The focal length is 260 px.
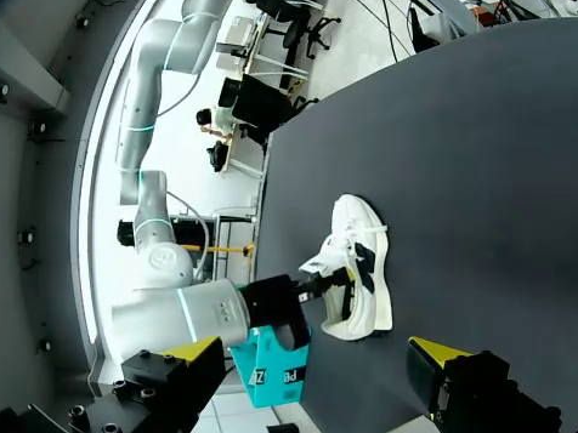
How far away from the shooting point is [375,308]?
410mm

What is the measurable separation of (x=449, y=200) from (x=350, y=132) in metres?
0.342

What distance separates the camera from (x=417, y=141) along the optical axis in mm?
410

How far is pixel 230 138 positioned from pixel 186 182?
2.997ft

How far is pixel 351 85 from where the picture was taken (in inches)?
24.86

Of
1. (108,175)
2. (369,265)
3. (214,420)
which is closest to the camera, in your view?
(369,265)

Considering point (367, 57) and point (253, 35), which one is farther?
point (253, 35)

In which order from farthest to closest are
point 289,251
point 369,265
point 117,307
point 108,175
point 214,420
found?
1. point 108,175
2. point 214,420
3. point 289,251
4. point 369,265
5. point 117,307

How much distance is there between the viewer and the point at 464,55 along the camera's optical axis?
0.999 ft

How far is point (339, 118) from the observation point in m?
0.669

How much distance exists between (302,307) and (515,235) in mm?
608

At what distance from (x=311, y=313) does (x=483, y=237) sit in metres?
0.514

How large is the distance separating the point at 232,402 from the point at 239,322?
3.542m

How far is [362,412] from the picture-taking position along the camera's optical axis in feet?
1.377

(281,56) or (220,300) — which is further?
(281,56)

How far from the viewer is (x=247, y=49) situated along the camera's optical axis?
2.835m

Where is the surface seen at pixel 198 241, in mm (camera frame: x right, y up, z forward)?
(-1005, -262, 2711)

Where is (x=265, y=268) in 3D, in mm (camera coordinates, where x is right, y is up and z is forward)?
(-102, -219, 1067)

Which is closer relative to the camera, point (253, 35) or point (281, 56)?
point (253, 35)

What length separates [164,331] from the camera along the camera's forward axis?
25.6 centimetres

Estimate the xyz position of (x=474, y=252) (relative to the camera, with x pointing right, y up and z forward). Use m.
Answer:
(0.256, -0.045, 0.287)

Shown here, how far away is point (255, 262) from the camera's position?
3.993 ft

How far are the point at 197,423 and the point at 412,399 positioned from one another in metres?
3.239
